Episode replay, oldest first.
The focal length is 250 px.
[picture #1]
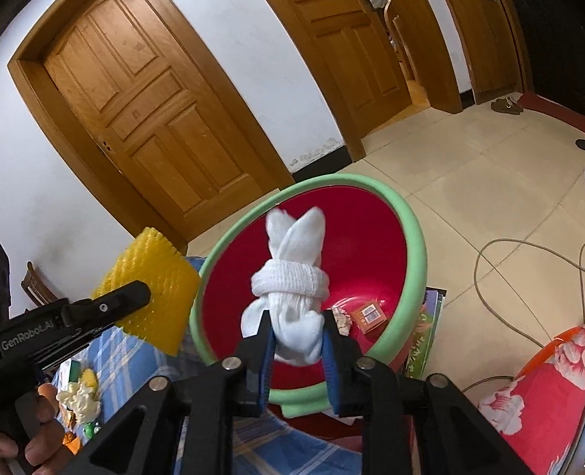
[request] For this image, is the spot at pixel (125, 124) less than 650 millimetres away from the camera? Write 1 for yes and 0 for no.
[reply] 0
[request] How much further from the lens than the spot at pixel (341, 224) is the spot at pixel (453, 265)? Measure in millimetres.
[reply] 337
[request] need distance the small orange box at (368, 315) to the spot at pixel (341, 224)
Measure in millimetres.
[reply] 152
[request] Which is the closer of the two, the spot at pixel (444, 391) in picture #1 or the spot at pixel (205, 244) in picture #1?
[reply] spot at pixel (444, 391) in picture #1
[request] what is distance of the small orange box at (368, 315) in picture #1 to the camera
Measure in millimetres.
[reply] 351
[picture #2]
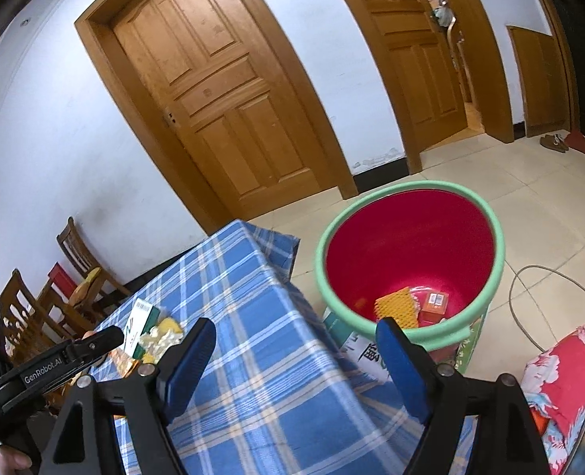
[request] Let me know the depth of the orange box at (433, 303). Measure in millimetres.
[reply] 378
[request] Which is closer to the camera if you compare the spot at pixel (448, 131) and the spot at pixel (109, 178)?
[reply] spot at pixel (109, 178)
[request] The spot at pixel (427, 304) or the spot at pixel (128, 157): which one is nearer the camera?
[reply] spot at pixel (427, 304)
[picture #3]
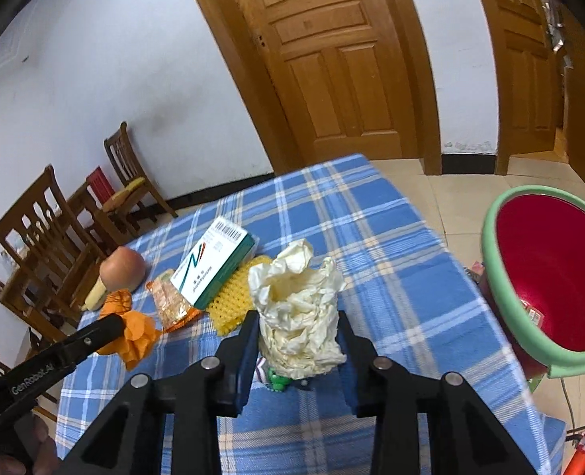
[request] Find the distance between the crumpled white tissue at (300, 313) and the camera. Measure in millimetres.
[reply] 104
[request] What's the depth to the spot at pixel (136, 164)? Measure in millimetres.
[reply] 1469
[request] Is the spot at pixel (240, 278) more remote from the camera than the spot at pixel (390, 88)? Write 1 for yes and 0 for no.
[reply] 0
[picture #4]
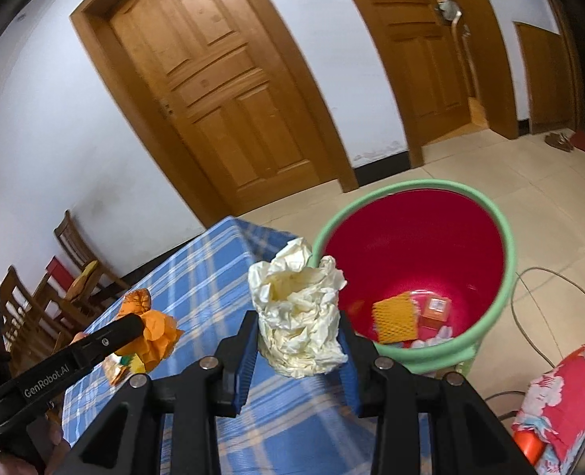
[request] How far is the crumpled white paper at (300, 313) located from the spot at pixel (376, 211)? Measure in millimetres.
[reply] 276
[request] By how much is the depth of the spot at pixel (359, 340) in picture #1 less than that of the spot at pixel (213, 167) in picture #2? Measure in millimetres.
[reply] 1168
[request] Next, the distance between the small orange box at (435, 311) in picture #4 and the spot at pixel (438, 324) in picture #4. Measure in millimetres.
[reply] 24
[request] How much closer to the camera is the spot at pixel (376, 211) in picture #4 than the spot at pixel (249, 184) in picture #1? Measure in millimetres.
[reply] 1160
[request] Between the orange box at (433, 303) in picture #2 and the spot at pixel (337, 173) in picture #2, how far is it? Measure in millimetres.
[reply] 1062
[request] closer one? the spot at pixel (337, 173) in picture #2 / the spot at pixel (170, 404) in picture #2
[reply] spot at pixel (170, 404) in picture #2
